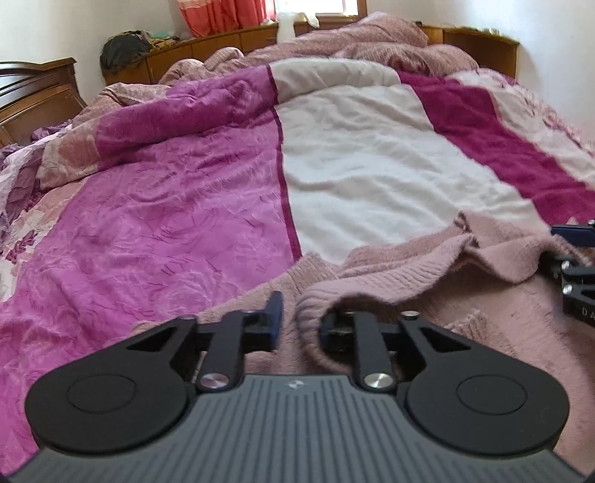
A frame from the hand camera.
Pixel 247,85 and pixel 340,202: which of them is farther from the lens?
Pixel 247,85.

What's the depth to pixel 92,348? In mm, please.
~173 millimeters.

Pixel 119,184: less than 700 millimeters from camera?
Yes.

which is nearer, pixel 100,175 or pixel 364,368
Pixel 364,368.

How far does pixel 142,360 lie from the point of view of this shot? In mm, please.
~61 millimeters.

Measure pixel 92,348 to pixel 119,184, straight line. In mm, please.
~334 millimeters.

